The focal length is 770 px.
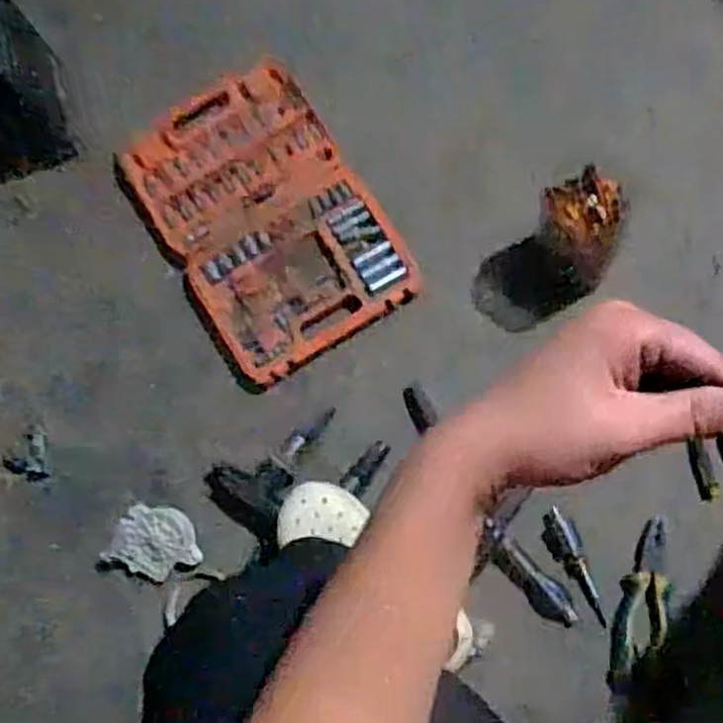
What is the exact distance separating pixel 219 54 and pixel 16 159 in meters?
0.29

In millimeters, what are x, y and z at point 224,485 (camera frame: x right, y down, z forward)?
(-166, 154, 964)

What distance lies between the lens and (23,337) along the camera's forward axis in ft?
3.55

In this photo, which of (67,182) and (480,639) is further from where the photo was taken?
(67,182)

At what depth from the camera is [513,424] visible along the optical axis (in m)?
0.30

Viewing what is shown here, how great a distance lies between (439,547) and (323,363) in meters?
0.67

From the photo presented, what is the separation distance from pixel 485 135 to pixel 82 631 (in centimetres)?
83.2

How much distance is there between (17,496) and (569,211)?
774 mm

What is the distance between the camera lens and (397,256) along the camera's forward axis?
98.4 centimetres

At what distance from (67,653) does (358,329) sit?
58.0 centimetres

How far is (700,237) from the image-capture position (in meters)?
0.94

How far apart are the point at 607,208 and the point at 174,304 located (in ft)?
1.78

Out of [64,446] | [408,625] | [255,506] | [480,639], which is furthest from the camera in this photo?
[64,446]

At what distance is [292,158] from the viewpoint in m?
1.06

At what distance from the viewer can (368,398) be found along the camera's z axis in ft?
3.18

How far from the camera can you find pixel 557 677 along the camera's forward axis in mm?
823

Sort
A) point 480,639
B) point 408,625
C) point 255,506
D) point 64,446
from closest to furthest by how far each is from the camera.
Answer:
point 408,625
point 480,639
point 255,506
point 64,446

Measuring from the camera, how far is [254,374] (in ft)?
3.19

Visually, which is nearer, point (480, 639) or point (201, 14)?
point (480, 639)

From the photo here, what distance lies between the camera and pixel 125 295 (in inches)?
41.72

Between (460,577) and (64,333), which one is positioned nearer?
(460,577)

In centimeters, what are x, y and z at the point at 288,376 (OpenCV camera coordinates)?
(-8.6, 2.2, 96.9)

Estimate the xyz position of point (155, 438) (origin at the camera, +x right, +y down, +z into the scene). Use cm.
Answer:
(-25.5, 10.2, 101.3)
